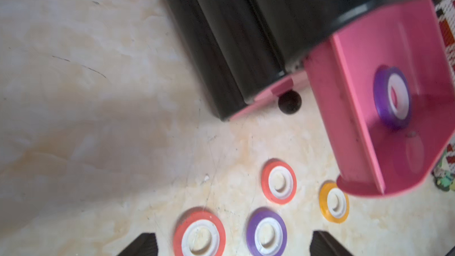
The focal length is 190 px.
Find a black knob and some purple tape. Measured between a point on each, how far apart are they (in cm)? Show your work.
Black knob: at (290, 101), depth ≈ 24.8 cm
Purple tape: at (267, 253), depth ≈ 22.7 cm
Difference in the image plane ≈ 17.5 cm
Depth difference = 24.8 - 22.7 = 2.1 cm
Straight-line distance = sqrt(difference in the image plane^2 + depth difference^2) = sqrt(17.5^2 + 2.1^2) = 17.6 cm
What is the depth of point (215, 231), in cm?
20.5
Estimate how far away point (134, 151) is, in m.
0.20
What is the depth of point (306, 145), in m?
0.29
